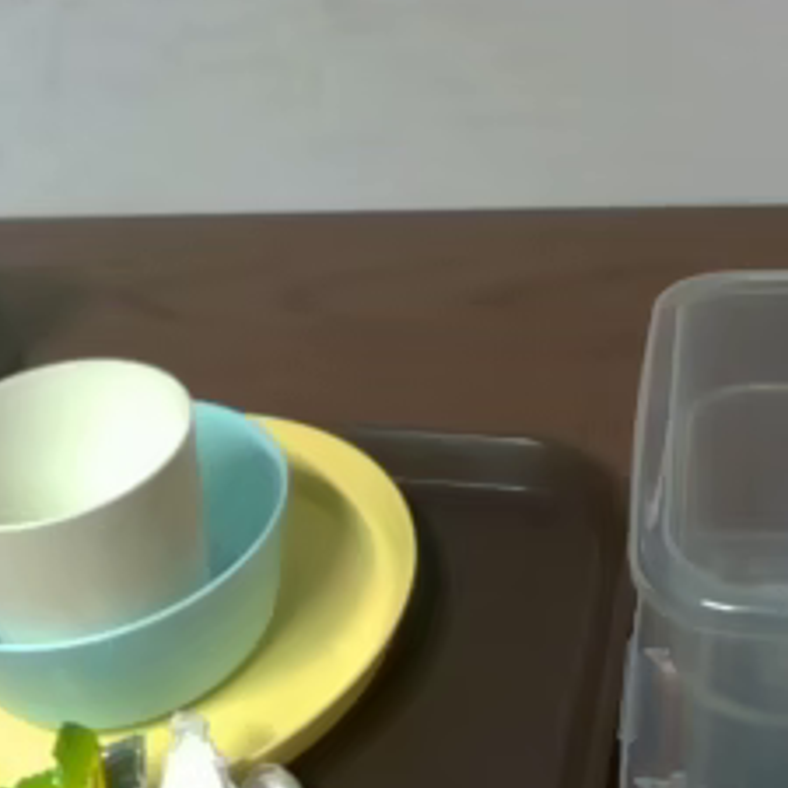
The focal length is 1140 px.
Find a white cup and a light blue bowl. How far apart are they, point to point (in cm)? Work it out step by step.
White cup: pixel (50, 467), depth ≈ 32.1 cm
Light blue bowl: pixel (120, 677), depth ≈ 30.4 cm
Offset across the image ≈ 6.0 cm
Depth offset = 32.1 − 30.4 = 1.7 cm
Distance = √(offset across the image² + depth offset²) = √(6.0² + 1.7²) = 6.2 cm
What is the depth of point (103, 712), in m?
0.314
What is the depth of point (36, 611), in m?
0.293
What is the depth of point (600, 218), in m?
0.585
